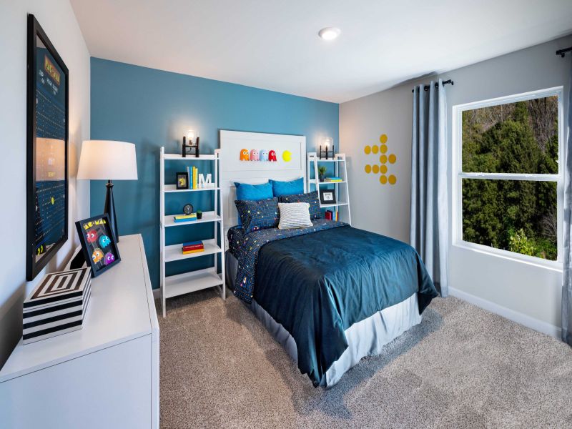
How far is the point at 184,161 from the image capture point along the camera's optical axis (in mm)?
3305

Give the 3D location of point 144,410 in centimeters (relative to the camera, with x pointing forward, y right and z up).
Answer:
(98, -49, -68)

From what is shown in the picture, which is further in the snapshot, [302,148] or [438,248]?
[302,148]

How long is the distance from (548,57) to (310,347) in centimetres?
312

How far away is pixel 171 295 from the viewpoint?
287 cm

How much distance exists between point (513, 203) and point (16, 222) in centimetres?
380

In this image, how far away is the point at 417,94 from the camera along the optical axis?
3.31 m

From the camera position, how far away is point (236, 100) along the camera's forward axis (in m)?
3.59

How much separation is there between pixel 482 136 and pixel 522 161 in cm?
47

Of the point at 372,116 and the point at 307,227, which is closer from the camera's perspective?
the point at 307,227

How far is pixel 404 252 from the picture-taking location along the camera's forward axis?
8.05 feet

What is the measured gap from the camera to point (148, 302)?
1.24 m

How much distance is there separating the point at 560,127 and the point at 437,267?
5.66ft

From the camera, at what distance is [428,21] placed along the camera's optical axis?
83.0 inches

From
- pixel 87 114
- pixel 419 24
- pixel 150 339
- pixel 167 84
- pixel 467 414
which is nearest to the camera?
pixel 150 339

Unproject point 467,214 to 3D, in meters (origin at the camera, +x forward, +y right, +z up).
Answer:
(3.24, 2.09, 0.00)

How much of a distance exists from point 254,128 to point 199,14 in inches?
70.4

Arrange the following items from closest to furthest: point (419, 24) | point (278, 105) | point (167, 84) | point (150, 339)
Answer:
point (150, 339) → point (419, 24) → point (167, 84) → point (278, 105)

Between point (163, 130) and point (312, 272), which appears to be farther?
point (163, 130)

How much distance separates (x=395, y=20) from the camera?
2.09 metres

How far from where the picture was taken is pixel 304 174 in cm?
425

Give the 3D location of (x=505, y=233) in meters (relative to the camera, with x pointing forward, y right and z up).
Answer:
(2.98, 2.32, -0.20)

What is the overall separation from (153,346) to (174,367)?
1312 millimetres
